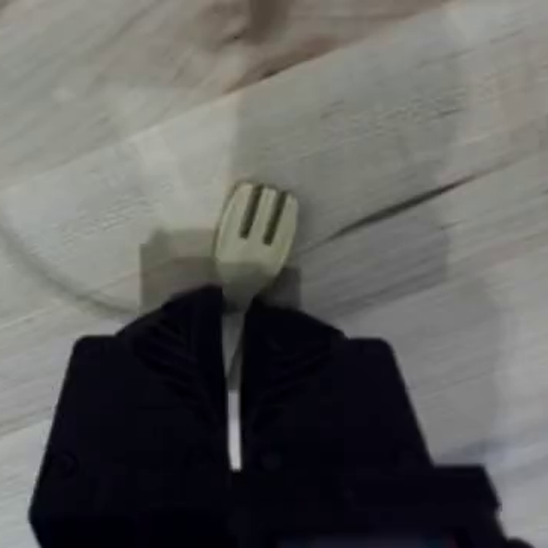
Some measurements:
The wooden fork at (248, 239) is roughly 2.7 centimeters across.
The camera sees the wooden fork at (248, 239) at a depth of 19.3 centimeters.
